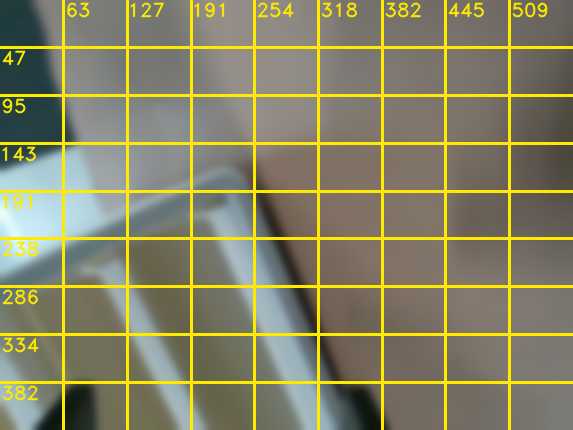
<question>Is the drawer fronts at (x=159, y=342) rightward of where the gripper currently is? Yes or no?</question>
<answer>No.</answer>
